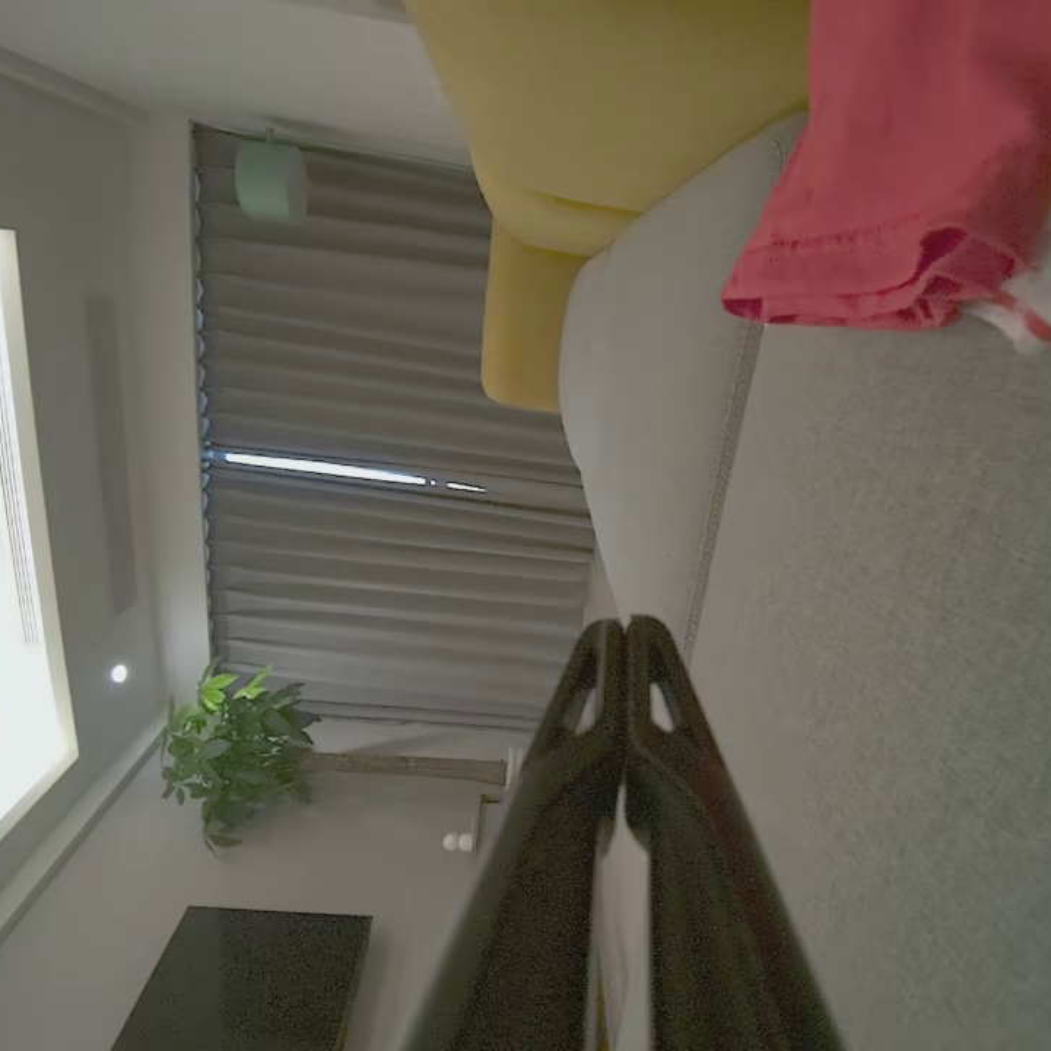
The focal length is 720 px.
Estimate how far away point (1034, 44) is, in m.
0.13
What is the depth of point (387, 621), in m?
4.01
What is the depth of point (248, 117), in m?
2.76
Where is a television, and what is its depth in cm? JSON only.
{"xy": [248, 990], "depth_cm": 246.6}
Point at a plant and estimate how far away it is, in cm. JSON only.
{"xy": [237, 742], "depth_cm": 324.6}
